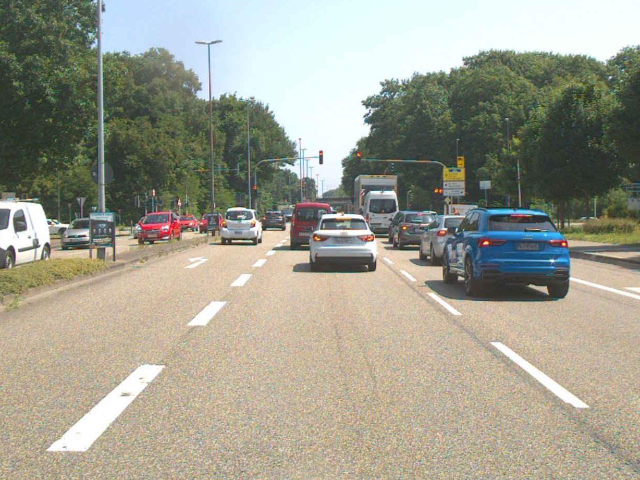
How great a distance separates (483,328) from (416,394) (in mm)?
4148

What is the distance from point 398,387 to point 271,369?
163 centimetres

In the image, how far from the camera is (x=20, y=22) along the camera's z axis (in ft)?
136

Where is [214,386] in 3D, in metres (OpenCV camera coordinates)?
(-0.93, 1.23, 7.47)

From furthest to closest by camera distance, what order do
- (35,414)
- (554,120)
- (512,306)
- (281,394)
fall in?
1. (554,120)
2. (512,306)
3. (281,394)
4. (35,414)

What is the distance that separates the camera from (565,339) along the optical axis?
1039cm

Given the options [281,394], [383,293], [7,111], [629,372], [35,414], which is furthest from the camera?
[7,111]

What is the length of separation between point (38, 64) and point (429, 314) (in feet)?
110

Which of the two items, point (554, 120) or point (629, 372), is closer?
point (629, 372)

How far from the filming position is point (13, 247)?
20745 millimetres

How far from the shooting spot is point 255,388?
747 cm

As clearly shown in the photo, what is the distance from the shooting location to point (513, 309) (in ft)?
44.6

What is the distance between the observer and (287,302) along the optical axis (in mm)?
14456

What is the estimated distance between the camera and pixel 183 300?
14558 mm

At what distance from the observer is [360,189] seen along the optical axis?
187 feet

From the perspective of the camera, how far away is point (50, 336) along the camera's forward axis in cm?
1037

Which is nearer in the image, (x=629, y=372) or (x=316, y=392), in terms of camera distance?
(x=316, y=392)

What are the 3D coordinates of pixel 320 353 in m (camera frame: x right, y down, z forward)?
(0.01, 1.17, 9.13)

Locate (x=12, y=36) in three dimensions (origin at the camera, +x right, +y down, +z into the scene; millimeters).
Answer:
(-15534, -9792, 42355)

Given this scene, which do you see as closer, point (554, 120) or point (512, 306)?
point (512, 306)

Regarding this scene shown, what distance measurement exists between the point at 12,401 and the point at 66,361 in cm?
166

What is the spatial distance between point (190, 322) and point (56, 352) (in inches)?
105

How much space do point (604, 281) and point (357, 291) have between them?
6431 mm
